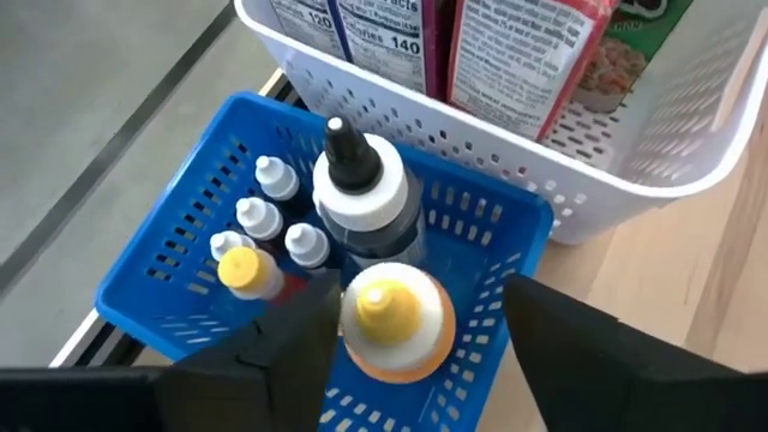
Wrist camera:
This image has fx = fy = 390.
### Would the blue bin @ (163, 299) remain out ahead of the end effector after it moves 3 cm forward? Return a boolean.
True

### The blue bin, left of the hand or right of it?
left

### For alignment with the blue bin, how much vertical motion in the tool frame does the gripper need? [cm] Digits only. Count up as positive.
-3.9

### In which direction and by how much should the end effector translate sideways to align with the yellow cap @ (388, 305)? [cm] Digits only. Positive means right.
-1.0

### Tell me the distance from the viewpoint to the yellow cap @ (388, 305). [cm] Digits only.
9.9

